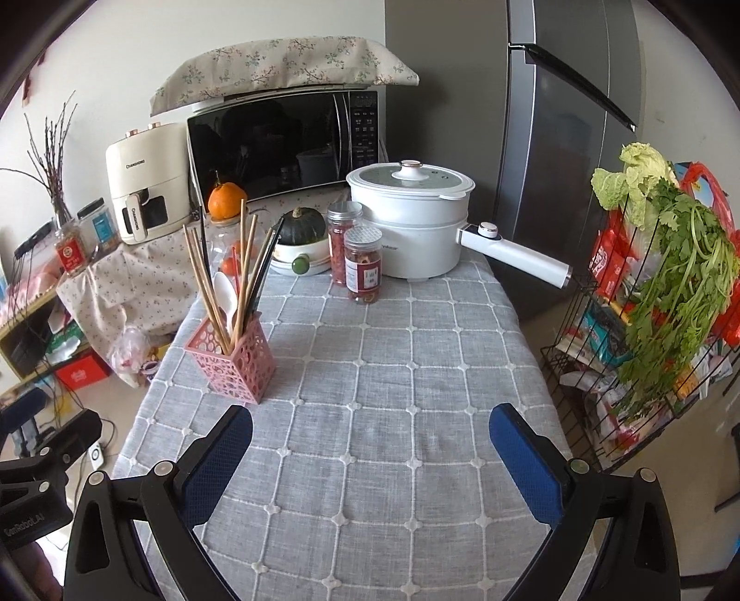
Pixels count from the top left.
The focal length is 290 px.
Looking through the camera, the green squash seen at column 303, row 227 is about 49.9 centimeters away.
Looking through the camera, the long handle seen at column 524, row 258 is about 40.6 centimeters away.
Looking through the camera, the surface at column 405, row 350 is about 40.2 centimeters away.
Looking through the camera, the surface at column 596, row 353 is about 35.2 centimeters away.
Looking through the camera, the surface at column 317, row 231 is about 51.5 centimeters away.
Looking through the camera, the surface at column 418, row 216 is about 41.8 centimeters away.
